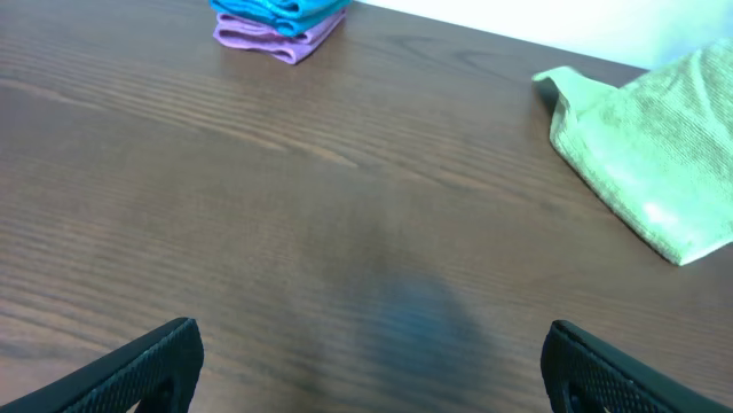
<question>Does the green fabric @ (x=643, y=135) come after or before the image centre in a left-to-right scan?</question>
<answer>after</answer>
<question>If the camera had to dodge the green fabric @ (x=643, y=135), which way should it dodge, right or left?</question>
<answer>left</answer>
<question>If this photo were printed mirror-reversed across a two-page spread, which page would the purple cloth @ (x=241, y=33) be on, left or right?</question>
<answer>right</answer>
